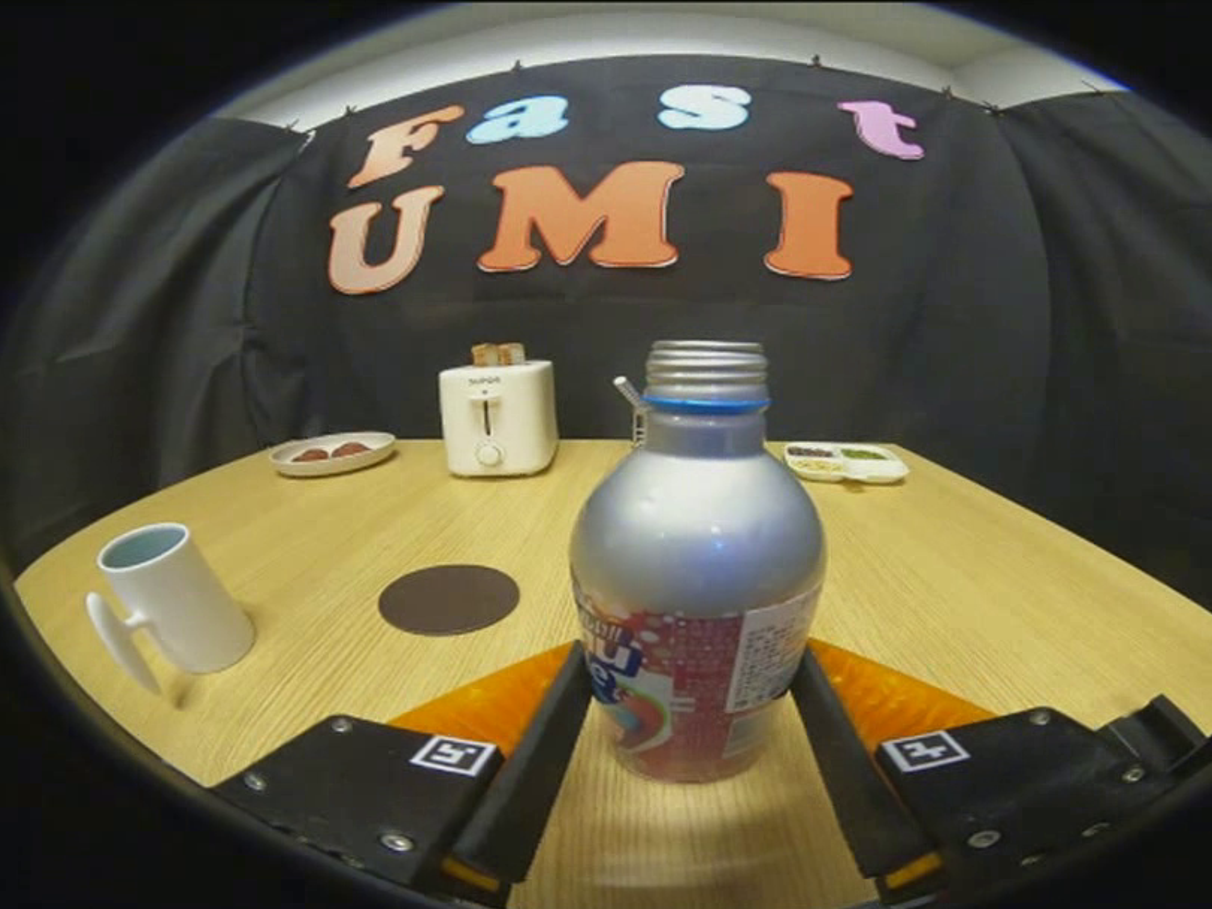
Moving straight at a fixed speed, which of the white toaster or the silver bottle located at x=694, y=549 would take the camera more seconds to touch?
=> the white toaster
Switching sharp focus from the silver bottle located at x=694, y=549 to the white toaster, should the focus distance move nearer or farther?
=> farther
If a robot asked for the item further right, in the camera's view, chose wrongly, which did it take, the white toaster or the silver bottle located at x=694, y=549?
=> the white toaster
Would it be a mistake to describe the silver bottle located at x=694, y=549 as being to the right of the white toaster in this photo?
=> no
